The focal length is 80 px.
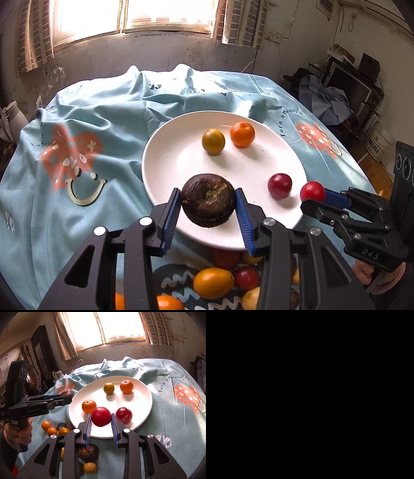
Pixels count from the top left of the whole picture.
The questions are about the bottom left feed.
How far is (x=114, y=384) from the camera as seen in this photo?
1.022 ft

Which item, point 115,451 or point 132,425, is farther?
point 132,425

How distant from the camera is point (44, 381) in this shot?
63.12 inches

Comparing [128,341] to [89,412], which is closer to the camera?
[89,412]

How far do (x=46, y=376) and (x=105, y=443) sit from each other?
1938mm

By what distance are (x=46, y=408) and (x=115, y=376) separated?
280mm

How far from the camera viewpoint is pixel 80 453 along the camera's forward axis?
0.13 metres

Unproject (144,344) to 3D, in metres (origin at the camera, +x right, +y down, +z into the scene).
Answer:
(0.506, -0.624, 0.707)

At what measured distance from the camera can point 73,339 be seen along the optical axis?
980 mm

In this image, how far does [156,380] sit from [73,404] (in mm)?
325

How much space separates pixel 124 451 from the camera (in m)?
0.13

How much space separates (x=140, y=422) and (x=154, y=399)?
10.8cm

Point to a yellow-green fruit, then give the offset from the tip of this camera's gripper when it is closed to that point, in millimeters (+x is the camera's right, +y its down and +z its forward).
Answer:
[108,388], offset (22, -62, 137)

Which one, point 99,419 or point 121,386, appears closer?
point 99,419

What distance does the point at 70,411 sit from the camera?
0.737 ft

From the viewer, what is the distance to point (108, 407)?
23.5 centimetres

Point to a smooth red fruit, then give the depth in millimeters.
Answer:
(101, 416), 103 millimeters

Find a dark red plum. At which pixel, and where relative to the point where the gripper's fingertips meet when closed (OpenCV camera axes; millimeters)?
(123, 415), offset (46, 6, 33)

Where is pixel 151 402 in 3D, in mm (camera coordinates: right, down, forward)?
(122, 16, 166)

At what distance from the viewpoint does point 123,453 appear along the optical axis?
12.4 cm
